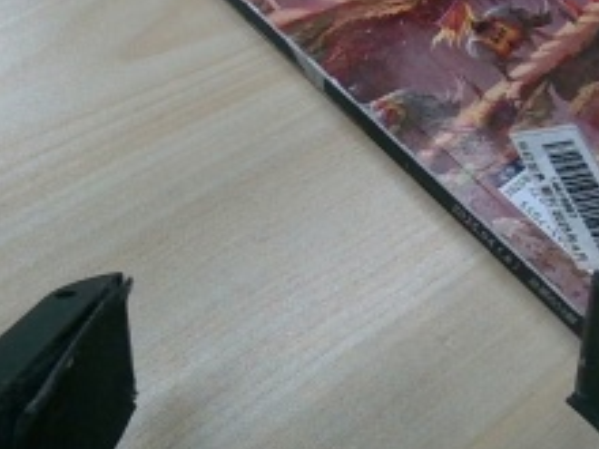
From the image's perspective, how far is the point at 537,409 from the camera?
122 mm

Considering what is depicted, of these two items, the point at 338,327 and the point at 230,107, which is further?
the point at 230,107

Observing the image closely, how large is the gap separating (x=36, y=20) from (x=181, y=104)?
0.054 m

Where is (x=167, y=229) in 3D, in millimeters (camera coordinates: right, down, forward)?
(-31, 1, 141)

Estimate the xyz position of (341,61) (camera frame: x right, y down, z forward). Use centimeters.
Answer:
(1.1, -4.4, 16.2)

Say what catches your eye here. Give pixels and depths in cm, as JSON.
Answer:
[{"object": "magazine", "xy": [581, 99], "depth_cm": 15.9}]

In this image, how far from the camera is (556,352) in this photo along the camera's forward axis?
128mm

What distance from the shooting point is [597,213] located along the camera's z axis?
13.9 cm

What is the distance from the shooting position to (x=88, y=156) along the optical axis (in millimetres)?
150

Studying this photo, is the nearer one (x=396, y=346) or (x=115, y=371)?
(x=115, y=371)

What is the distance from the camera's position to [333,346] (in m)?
0.127

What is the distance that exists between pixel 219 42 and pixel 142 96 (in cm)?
2.9

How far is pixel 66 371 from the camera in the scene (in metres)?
0.071

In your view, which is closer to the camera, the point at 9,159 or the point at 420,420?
the point at 420,420

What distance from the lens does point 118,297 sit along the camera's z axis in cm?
8.6

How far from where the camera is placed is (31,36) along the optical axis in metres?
0.171

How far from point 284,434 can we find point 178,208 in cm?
5.9

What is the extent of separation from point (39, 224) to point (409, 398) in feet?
0.306
